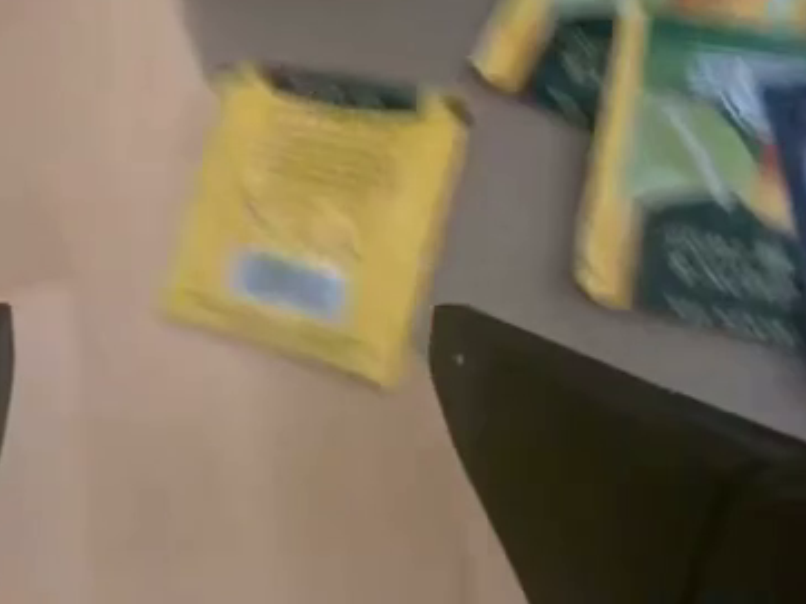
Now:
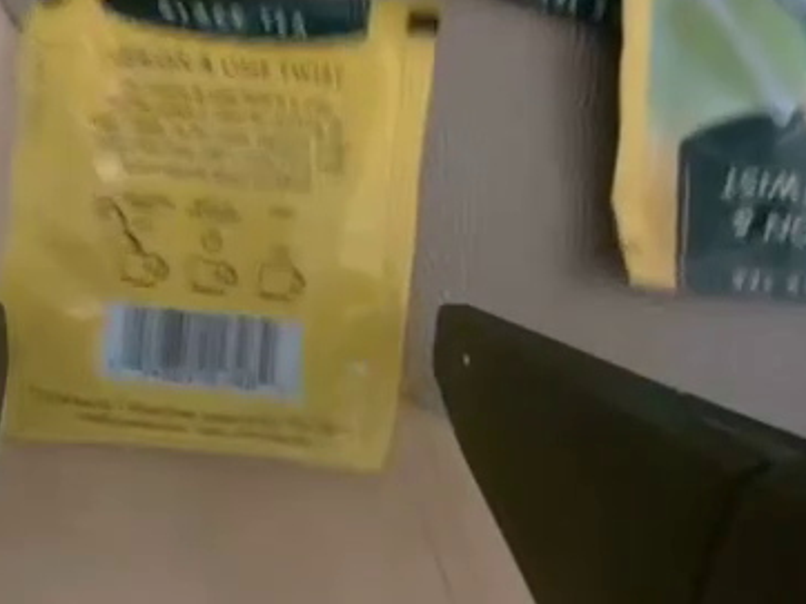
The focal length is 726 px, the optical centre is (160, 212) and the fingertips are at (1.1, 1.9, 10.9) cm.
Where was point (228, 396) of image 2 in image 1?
[299, 318]
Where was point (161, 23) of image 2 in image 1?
[292, 91]
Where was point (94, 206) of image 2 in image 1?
[242, 196]
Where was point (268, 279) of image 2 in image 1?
[336, 254]
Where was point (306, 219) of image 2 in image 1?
[364, 221]
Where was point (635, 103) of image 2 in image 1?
[607, 178]
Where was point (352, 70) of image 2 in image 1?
[405, 132]
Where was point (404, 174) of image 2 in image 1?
[428, 200]
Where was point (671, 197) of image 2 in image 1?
[629, 242]
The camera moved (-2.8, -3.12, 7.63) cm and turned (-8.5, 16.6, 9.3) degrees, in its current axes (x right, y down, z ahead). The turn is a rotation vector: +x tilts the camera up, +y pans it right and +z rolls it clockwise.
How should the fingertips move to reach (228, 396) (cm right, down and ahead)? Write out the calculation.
In image 1: (299, 318)
Lens distortion: small
Corrected for the turn = (299, 318) rotated by (8.5, -16.6, -9.3) degrees = (93, 202)
Parallax in y = 202 - 396 = -194 px
Pixels from centre = 202 - 212 = -10 px
Depth = (focal length × move down - pixels from centre × move ahead) / parallax = (726 × (-3.12) - (-10) × 7.63) / (-194) = (-2265.12 - (-76.3)) / (-194) = -2188.82 / (-194) = 11.3 cm
Right of the camera = (x - centre x) × depth / focal length = (228 - 160) × 11.3 / 726 = 1.1 cm
Down from the camera = (y - centre y) × depth / focal length = (396 - 212) × 11.3 / 726 = 2.9 cm
From the fingertips = (right, down, depth) - fingertips = (1.1, 2.9, 11.3) - (1.1, 1.9, 10.9) = (0.0, 1.0, 0.4) cm
Between the fingers? maybe
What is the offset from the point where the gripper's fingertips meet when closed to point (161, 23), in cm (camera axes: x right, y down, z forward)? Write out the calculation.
In image 1: (292, 91)
Lens distortion: small
Corrected for the turn = (292, 91) rotated by (8.5, -16.6, -9.3) degrees = (50, -26)
Parallax in x = 50 - 161 = -111 px
Pixels from centre = 50 - 160 = -110 px
Depth = (focal length × move right - pixels from centre × move ahead) / parallax = (726 × (-2.8) - (-110) × 7.63) / (-111) = (-2032.8 - (-839.3)) / (-111) = -1193.5 / (-111) = 10.8 cm
Right of the camera = (x - centre x) × depth / focal length = (161 - 160) × 10.8 / 726 = 0.0 cm
Down from the camera = (y - centre y) × depth / focal length = (23 - 212) × 10.8 / 726 = -2.8 cm
From the fingertips = (right, down, depth) - fingertips = (0.0, -2.8, 10.8) - (1.1, 1.9, 10.9) = (-1.1, -4.7, -0.1) cm
Between the fingers? no
